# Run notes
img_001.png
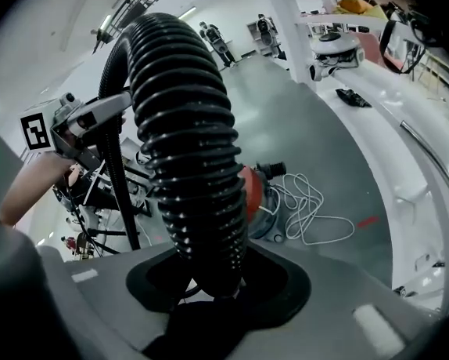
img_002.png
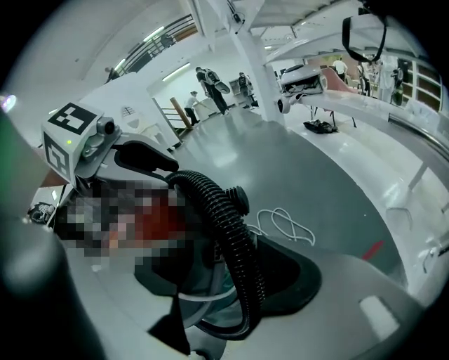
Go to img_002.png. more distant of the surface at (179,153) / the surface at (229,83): the surface at (229,83)
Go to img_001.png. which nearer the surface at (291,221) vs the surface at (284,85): the surface at (291,221)
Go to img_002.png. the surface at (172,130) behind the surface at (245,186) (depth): 155.5 cm
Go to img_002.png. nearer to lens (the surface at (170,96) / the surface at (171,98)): the surface at (171,98)
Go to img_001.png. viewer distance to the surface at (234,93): 173.0 cm
